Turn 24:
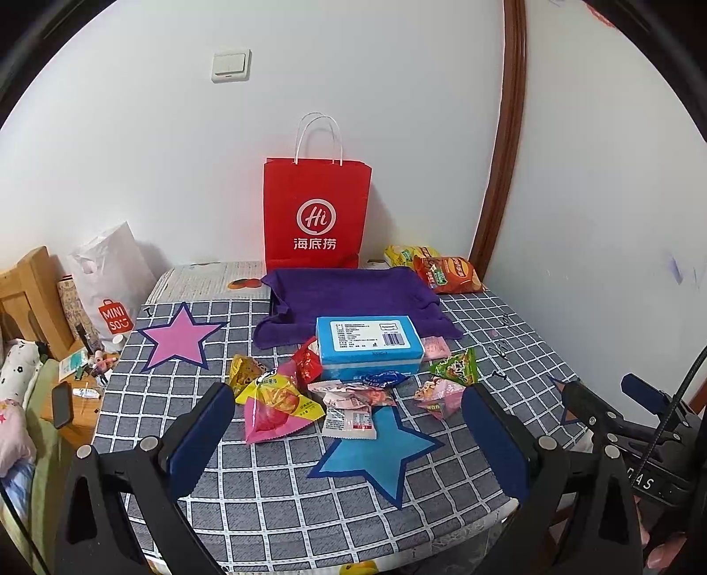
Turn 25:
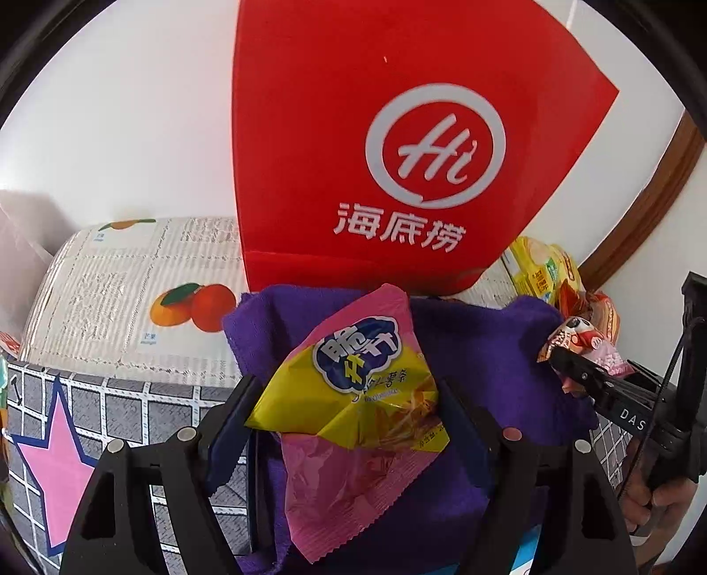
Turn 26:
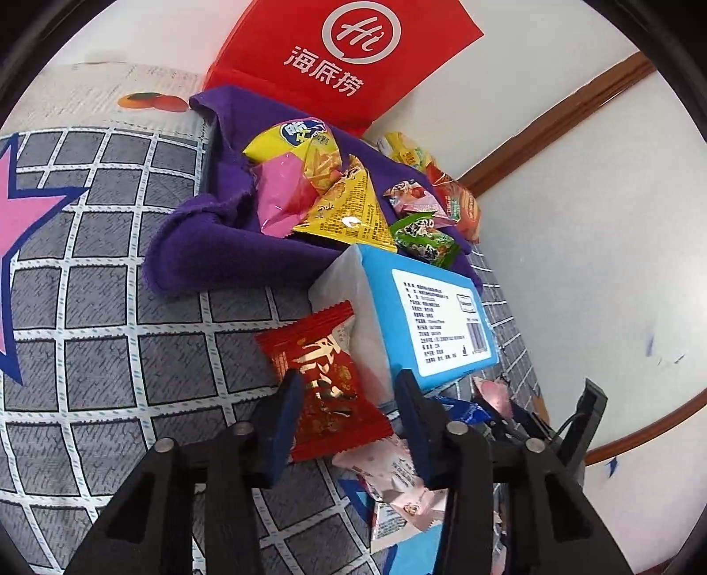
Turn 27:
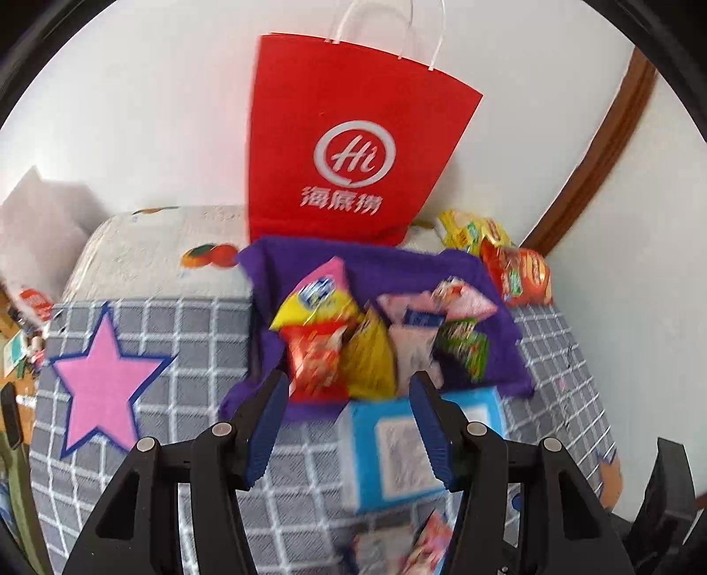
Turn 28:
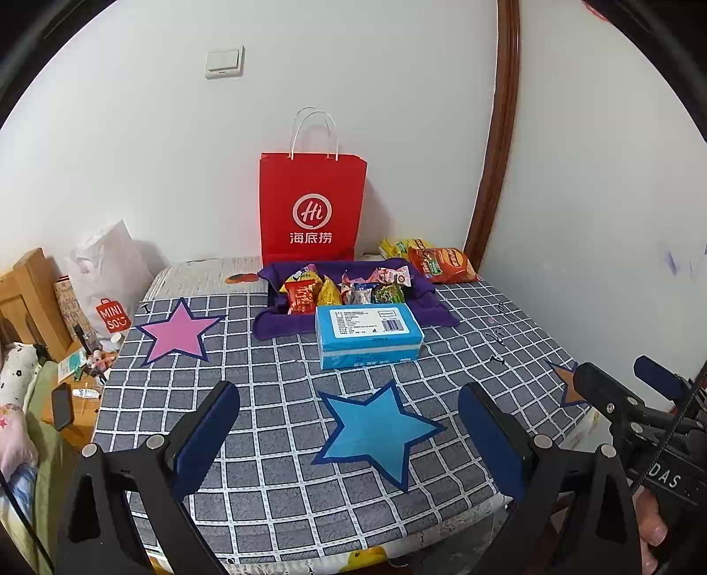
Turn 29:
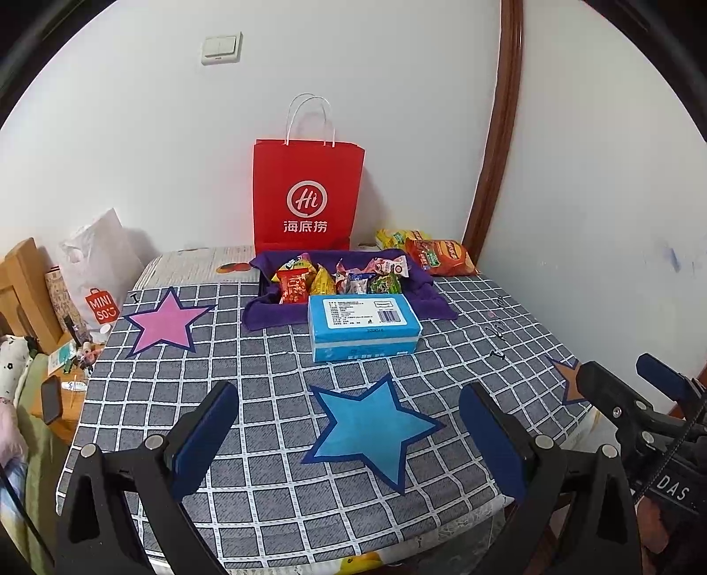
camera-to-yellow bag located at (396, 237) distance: 26.9 inches
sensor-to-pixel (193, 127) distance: 17.5 inches
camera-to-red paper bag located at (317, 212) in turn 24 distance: 21.7 inches
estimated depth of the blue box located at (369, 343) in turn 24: 15.4 inches
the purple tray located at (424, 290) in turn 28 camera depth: 22.1 inches
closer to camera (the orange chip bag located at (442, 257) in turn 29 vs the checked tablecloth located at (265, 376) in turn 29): The checked tablecloth
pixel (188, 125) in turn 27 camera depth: 10.3 inches
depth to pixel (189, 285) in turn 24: 22.0 inches
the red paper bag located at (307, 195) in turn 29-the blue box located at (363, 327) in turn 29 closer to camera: The blue box
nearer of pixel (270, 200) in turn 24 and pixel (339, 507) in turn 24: Pixel (339, 507) in turn 24
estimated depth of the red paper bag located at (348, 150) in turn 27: 9.8 inches
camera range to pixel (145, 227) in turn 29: 21.2 inches
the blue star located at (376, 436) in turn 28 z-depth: 12.1 inches
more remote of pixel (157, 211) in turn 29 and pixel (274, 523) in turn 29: Pixel (157, 211) in turn 29
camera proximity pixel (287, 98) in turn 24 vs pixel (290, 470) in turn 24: Pixel (290, 470) in turn 24
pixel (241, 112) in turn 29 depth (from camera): 18.3 inches
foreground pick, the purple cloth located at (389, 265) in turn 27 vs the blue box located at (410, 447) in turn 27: The blue box
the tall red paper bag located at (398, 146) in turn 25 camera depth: 4.9 inches
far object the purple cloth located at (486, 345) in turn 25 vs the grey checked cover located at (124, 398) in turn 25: The purple cloth
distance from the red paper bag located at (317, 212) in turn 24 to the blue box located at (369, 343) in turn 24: 12.3 inches
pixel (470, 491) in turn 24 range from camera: 9.9 inches
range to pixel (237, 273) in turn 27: 12.4 inches
